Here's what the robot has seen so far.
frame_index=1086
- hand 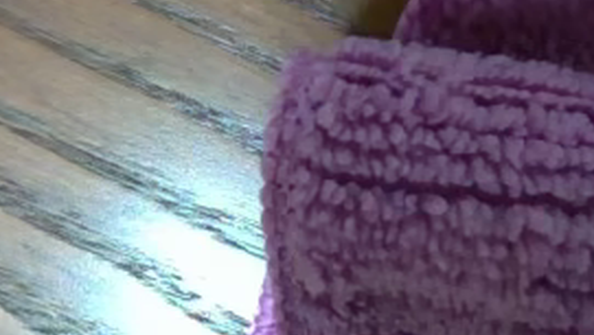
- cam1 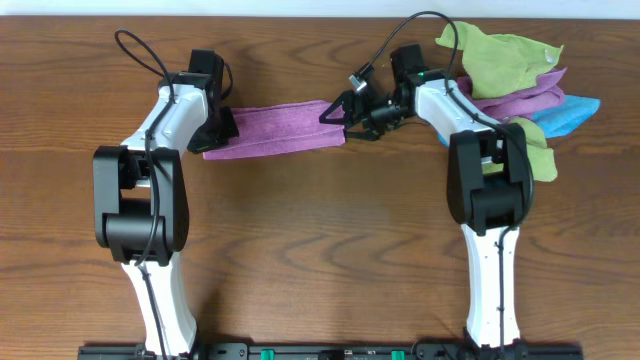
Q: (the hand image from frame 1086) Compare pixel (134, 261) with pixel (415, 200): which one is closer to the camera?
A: The nearer one is pixel (415, 200).
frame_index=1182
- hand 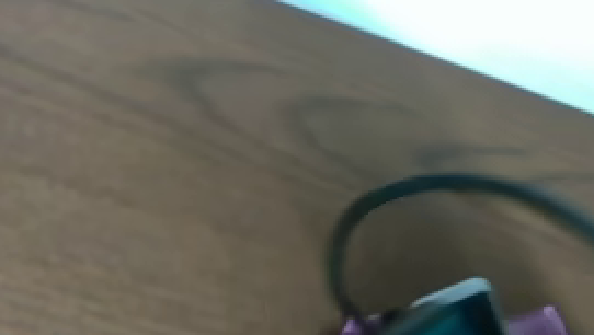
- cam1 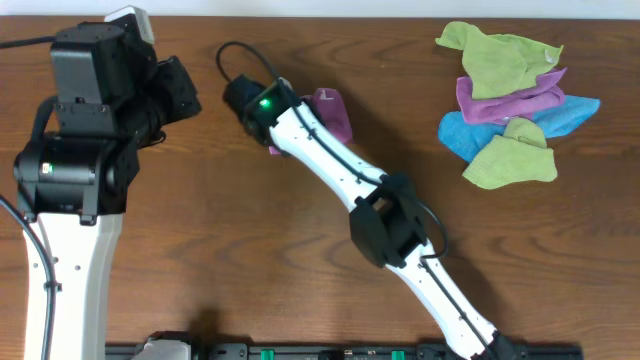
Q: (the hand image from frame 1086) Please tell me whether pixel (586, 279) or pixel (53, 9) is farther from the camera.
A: Pixel (53, 9) is further away.
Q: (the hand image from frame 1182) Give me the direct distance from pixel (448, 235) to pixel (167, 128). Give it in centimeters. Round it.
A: About 22 centimetres, straight-line.
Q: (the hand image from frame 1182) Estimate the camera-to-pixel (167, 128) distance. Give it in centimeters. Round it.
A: 53 centimetres.
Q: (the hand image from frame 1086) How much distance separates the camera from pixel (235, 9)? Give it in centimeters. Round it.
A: It's 9 centimetres away.
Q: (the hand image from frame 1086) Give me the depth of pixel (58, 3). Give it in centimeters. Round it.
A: Approximately 9 centimetres.
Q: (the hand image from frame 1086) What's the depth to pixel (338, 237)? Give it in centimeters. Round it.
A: About 8 centimetres from the camera.
